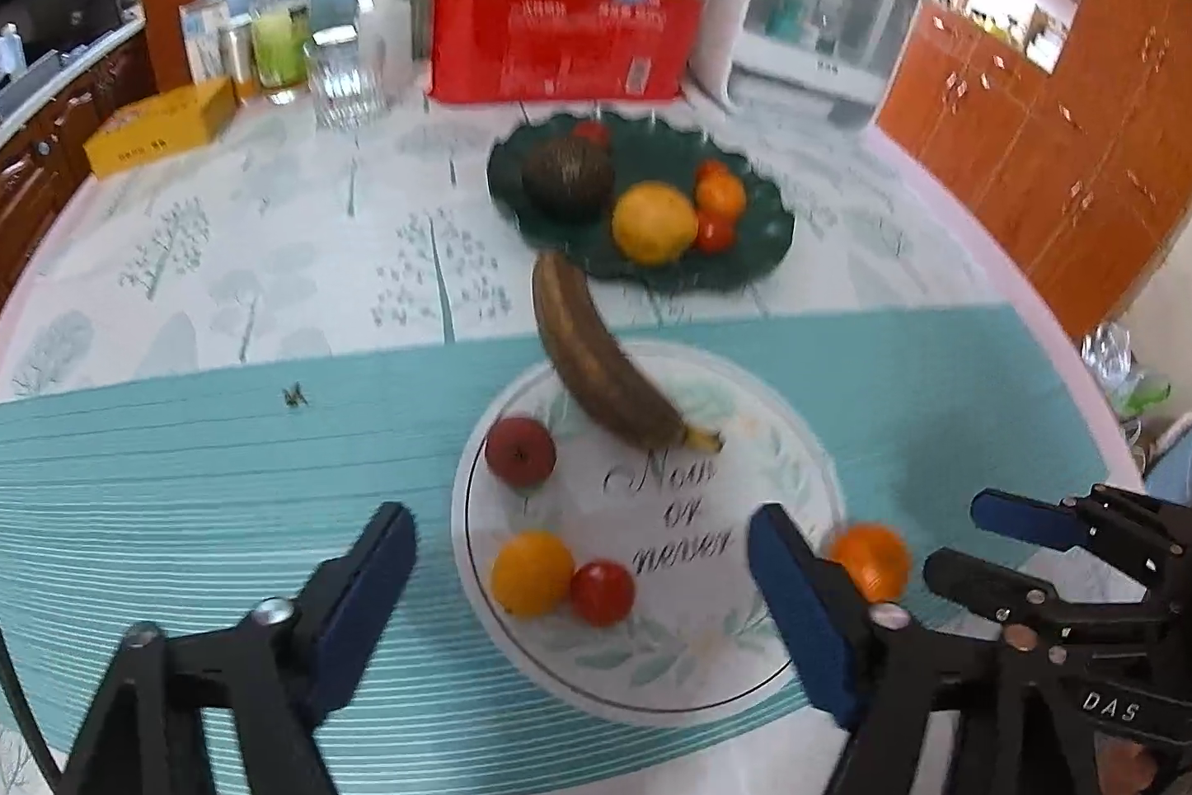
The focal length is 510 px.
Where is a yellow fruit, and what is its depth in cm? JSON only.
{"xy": [653, 226], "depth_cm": 29.6}
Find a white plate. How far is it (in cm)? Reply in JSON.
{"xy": [699, 650], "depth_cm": 19.4}
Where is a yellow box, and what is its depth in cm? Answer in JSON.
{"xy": [190, 121], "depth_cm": 36.6}
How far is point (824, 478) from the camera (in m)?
0.254
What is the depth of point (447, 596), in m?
0.196
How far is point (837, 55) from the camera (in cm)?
46.3
